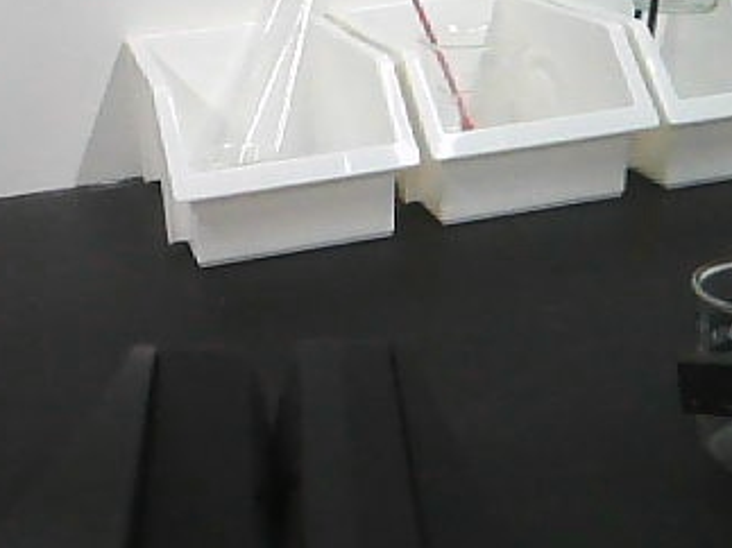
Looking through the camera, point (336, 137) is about 31 inches away.
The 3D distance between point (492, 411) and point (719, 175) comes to 13 inches.
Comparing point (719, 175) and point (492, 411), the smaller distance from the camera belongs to point (492, 411).
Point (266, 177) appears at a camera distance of 26 inches.
